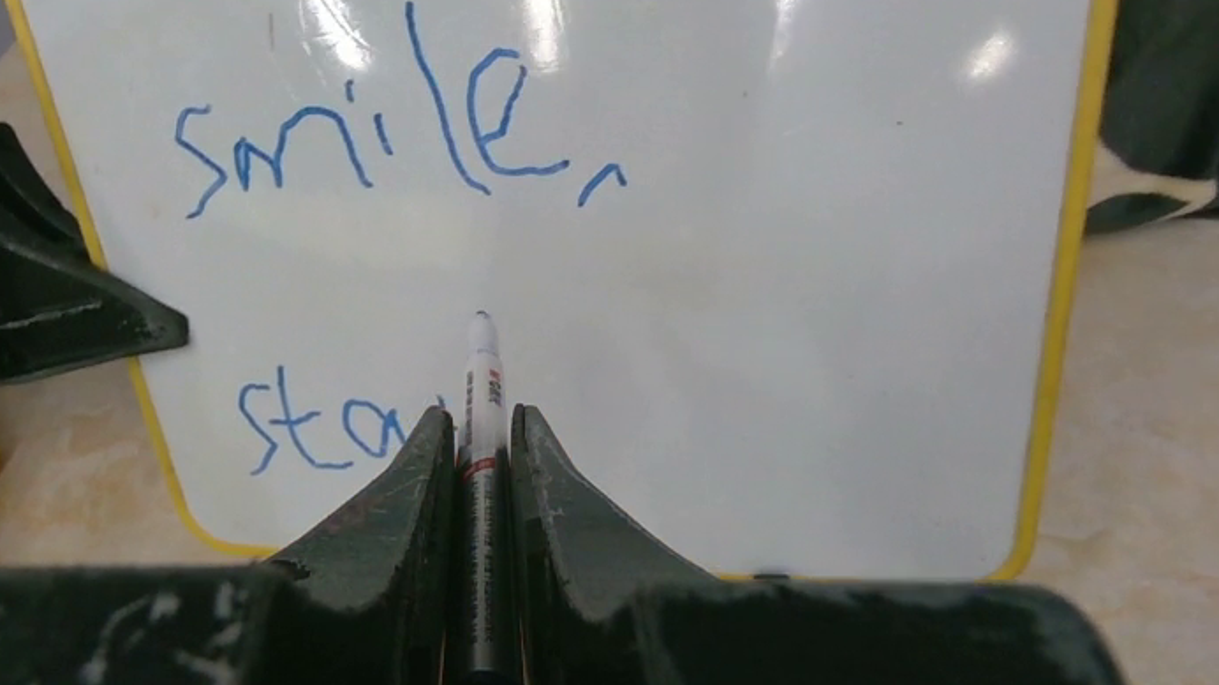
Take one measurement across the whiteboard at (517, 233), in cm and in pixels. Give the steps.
True size ≈ 35.0 cm
Opposite edges: (87, 233), (1075, 233)
Size in the image = 1075 - 87 = 988 px
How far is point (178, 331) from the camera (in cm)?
31.4
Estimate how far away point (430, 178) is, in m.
0.268
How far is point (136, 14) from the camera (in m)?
0.263
